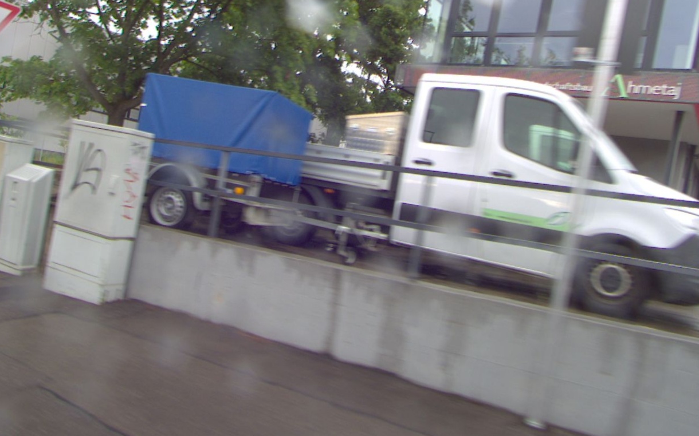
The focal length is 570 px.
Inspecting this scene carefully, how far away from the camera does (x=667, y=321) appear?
20.0ft

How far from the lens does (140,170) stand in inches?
202

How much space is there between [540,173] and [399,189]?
1613 millimetres

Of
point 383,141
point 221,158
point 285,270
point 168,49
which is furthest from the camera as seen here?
point 168,49

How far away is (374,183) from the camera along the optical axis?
21.8ft

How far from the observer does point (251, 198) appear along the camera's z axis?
5.68 meters

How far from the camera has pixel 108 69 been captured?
12401 mm

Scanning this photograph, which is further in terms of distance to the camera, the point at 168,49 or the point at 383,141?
the point at 168,49

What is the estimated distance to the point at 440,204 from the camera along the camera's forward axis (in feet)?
20.9

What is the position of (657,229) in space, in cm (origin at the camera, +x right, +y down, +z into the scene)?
(285, 9, 549)

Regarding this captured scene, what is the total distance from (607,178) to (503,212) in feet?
3.36

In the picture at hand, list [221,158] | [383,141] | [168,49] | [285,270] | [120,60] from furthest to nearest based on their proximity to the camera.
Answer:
[168,49], [120,60], [383,141], [221,158], [285,270]

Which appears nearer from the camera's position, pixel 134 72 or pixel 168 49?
pixel 134 72

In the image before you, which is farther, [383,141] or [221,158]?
[383,141]

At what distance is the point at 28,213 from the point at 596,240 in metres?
5.78

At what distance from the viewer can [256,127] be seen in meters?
5.69

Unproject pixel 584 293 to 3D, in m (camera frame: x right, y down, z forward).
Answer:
(2.27, 0.70, 5.71)

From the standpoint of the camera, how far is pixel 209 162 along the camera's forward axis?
19.1 ft

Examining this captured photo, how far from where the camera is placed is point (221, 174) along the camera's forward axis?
5.21 metres

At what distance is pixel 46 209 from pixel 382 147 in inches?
148

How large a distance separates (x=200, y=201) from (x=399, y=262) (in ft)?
10.1

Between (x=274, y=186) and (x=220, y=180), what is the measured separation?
3.47 ft

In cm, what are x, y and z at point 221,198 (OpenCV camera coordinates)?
(-116, -17, 504)
